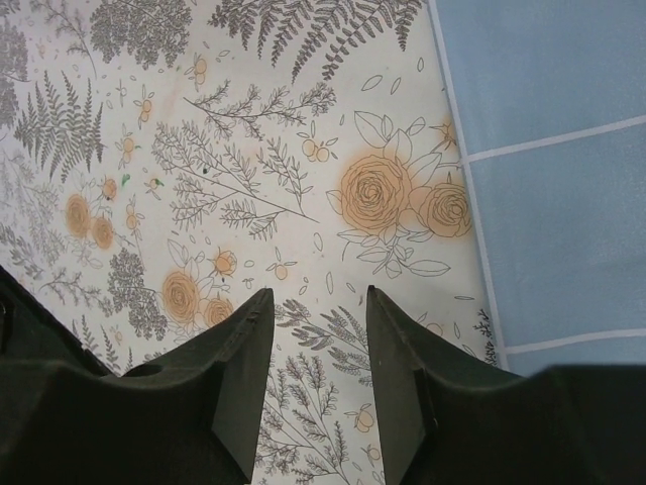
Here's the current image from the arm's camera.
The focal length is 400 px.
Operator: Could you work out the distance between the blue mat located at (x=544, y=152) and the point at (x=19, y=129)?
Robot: 47.1 centimeters
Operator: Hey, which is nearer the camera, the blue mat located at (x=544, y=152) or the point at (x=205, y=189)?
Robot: The blue mat located at (x=544, y=152)
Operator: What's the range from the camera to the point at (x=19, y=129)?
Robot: 39.8 centimeters
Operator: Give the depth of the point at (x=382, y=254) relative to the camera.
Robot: 21.2 centimeters
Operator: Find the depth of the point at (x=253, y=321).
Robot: 10.8 centimeters
